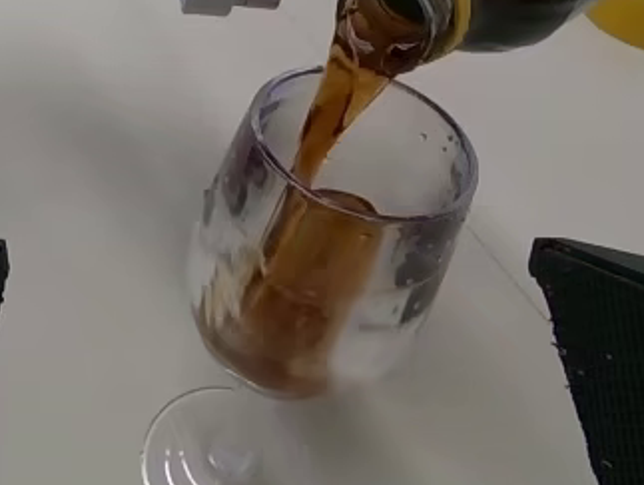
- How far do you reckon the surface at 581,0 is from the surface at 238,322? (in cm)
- 12.5 centimetres.
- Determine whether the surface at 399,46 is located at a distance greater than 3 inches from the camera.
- Yes.
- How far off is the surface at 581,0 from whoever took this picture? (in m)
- 0.218 metres.
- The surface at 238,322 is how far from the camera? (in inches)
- 8.3 inches.
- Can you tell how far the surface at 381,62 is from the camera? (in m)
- 0.191 metres.
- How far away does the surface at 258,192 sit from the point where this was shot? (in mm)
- 192 millimetres.
